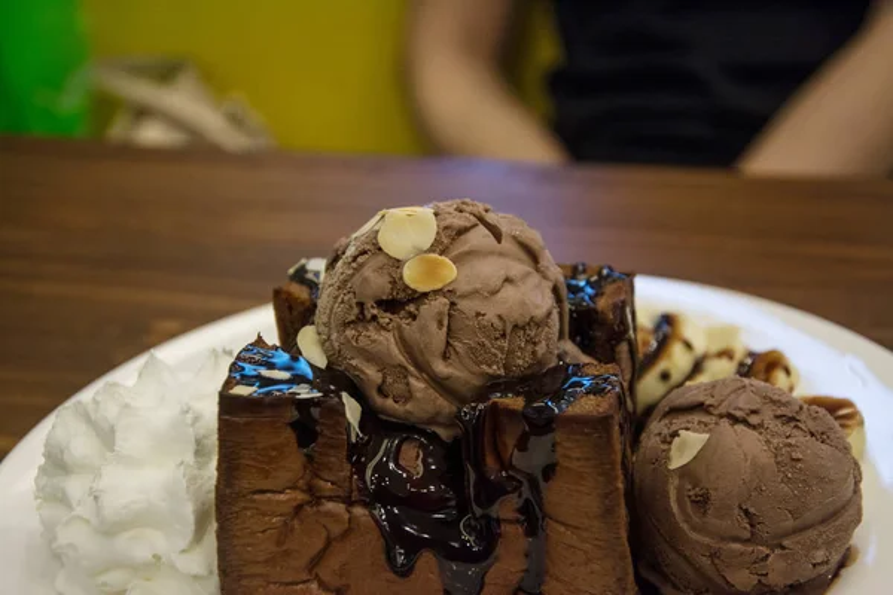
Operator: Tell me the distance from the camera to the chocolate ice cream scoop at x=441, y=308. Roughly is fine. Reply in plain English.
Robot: From the lens, the chocolate ice cream scoop at x=441, y=308 is about 34 centimetres away.
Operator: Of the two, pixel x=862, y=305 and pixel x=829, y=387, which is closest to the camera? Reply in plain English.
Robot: Out of pixel x=862, y=305 and pixel x=829, y=387, closest to the camera is pixel x=829, y=387.
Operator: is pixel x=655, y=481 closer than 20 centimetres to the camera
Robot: nope
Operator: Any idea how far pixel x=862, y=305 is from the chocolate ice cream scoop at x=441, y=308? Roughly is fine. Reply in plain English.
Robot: A string stretched from pixel x=862, y=305 to the chocolate ice cream scoop at x=441, y=308 would measure 21 centimetres.
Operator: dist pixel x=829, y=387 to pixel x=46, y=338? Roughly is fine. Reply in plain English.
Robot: The direct distance between pixel x=829, y=387 and pixel x=46, y=338 works out to 25 centimetres.
